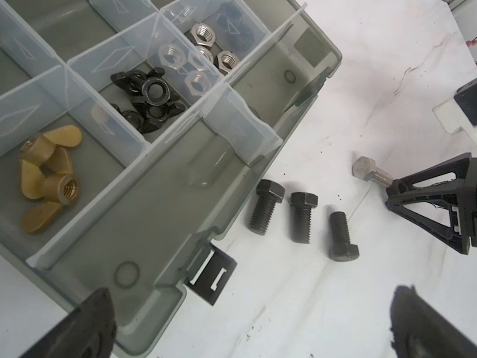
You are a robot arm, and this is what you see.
Moving a pointer rightward across the image, is the black screw @ (270, 191) reached after the silver bolt @ (365, 172)?
No
A bar sliding in from the right side of the image would reach which one last, the silver bolt @ (365, 172) or the black screw @ (270, 191)?
The black screw
